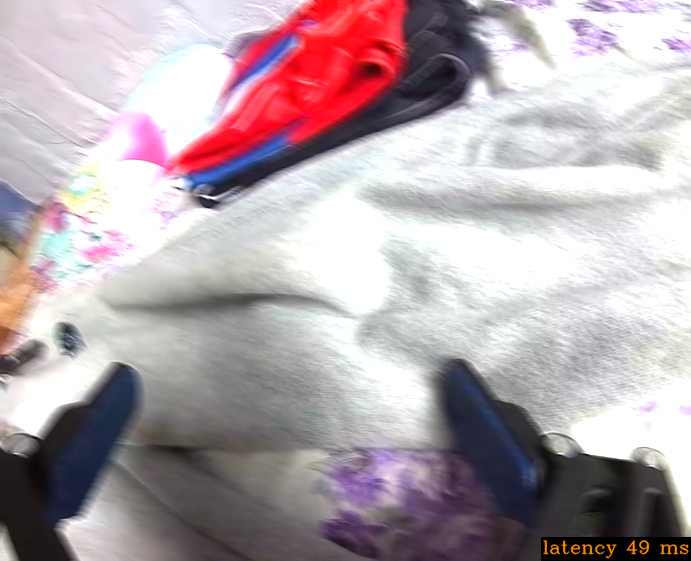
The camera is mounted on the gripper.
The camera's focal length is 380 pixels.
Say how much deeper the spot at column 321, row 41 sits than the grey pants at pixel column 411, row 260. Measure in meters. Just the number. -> 0.06
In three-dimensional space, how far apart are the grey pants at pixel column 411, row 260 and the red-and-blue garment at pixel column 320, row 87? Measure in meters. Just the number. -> 0.15
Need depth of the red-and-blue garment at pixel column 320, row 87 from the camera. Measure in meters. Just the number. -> 0.22
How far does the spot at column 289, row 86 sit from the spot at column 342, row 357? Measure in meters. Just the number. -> 0.19
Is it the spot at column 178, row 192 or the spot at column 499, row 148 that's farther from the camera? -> spot at column 178, row 192
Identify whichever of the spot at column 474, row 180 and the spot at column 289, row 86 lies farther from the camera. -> spot at column 289, row 86
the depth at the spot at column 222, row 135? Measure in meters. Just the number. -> 0.27
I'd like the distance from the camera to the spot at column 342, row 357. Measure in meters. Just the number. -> 0.14
